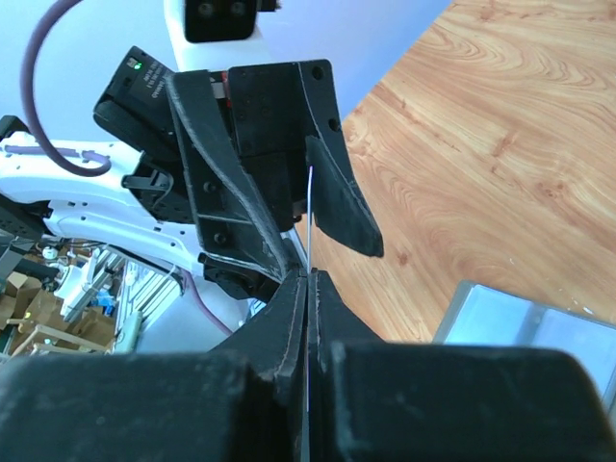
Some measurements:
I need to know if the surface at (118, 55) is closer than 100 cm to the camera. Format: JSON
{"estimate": true}
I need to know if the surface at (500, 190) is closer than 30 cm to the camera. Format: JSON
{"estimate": false}
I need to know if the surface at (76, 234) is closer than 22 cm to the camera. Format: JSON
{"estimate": false}
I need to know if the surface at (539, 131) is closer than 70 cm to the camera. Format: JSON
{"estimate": true}
